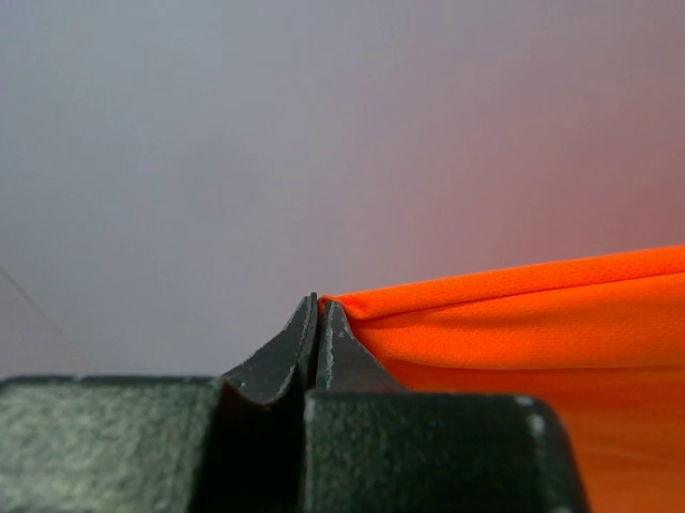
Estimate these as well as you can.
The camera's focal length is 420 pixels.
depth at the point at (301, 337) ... 0.105 metres.
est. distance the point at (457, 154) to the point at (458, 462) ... 0.215 metres.
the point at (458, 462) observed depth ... 0.030 metres.
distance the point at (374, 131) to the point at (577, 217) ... 0.130 metres.
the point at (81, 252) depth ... 0.296 metres.
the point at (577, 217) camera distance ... 0.244 metres.
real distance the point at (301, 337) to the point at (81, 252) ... 0.260 metres.
